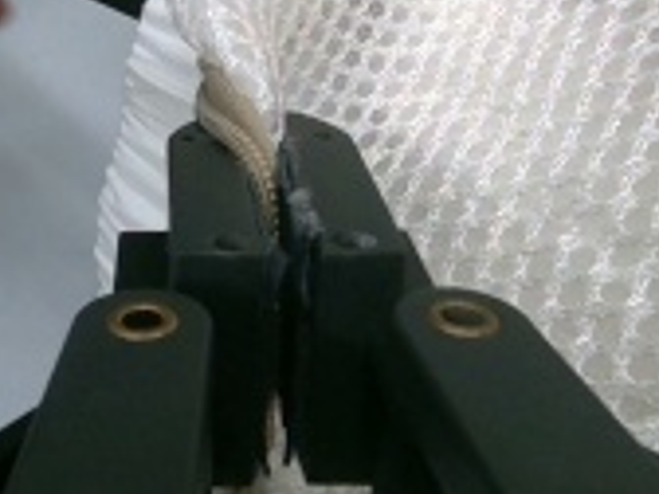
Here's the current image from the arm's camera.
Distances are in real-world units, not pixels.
Prompt: Kindly provide the distance between the spot at (x=327, y=362) and the spot at (x=394, y=468).
Response: 0.011 m

Prompt: Compute the norm of the vector from the spot at (x=347, y=343) to the spot at (x=641, y=96).
Response: 0.085 m

Prompt: Estimate how far from the lens the spot at (x=158, y=366) is.
Response: 0.066 m

Prompt: Is the spot at (x=402, y=64) at less than 0.27 m from the camera? Reply YES or NO.
Response: YES

Prompt: Not the pixel distance, the real one: how far is the spot at (x=402, y=64) from the spot at (x=158, y=366)?
Response: 0.109 m

Prompt: Which one is deeper in the image, the spot at (x=394, y=468) or the spot at (x=641, y=96)?
Response: The spot at (x=641, y=96)

Prompt: What's the camera's distance to the spot at (x=190, y=413)?
Response: 0.061 m

Prompt: what depth is the spot at (x=347, y=343) at
Response: 0.081 m

